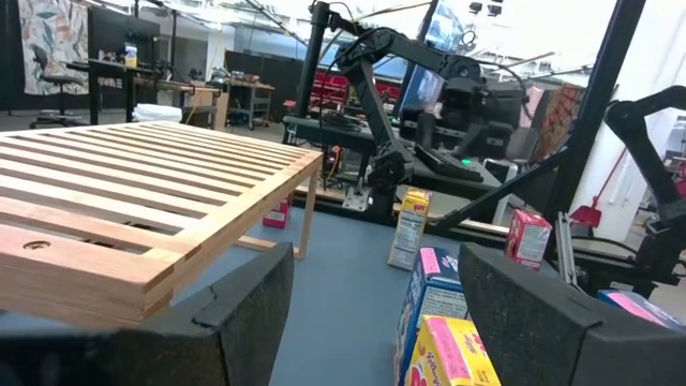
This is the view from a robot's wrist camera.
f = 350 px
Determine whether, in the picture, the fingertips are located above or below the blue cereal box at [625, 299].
Above
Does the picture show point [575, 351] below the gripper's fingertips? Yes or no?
Yes
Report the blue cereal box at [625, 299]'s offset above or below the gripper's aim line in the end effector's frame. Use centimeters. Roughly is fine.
14 down
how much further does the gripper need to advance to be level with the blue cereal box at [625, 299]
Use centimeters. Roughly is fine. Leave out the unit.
16
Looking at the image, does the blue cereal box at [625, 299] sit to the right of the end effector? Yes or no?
Yes
